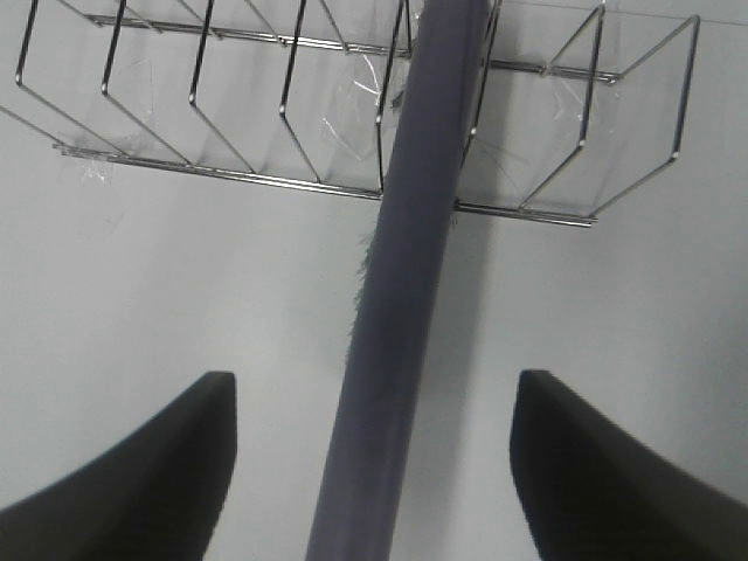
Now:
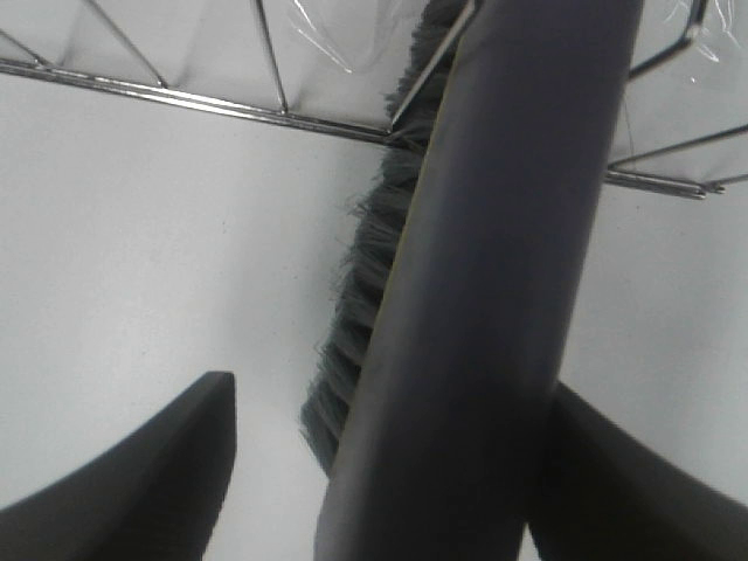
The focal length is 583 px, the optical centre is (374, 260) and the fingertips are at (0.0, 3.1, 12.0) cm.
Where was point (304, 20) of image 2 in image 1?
[331, 132]
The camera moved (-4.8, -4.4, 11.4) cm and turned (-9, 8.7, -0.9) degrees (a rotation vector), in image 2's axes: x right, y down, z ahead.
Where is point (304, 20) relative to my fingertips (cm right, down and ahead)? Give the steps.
Match in image 1: (331, 132)
Lens distortion: small
Without the rotation = (331, 132) rotated by (9, -8.7, 0.9) degrees = (239, 26)
Disparity in x = 239 - 304 = -65 px
Pixels from centre = 239 - 374 = -135 px
Depth = (focal length × move right - pixels from centre × move ahead) / disparity = (583 × (-4.8) - (-135) × 11.4) / (-65) = (-2798.4 - (-1539)) / (-65) = -1259.4 / (-65) = 19.4 cm
Right of the camera = (x - centre x) × depth / focal length = (304 - 374) × 19.4 / 583 = -2.3 cm
Down from the camera = (y - centre y) × depth / focal length = (20 - 260) × 19.4 / 583 = -8.0 cm
From the fingertips = (right, down, depth) - fingertips = (-2.3, -8.0, 19.4) - (0.0, 3.1, 12.0) = (-2.3, -11.1, 7.4) cm
Between the fingers? no
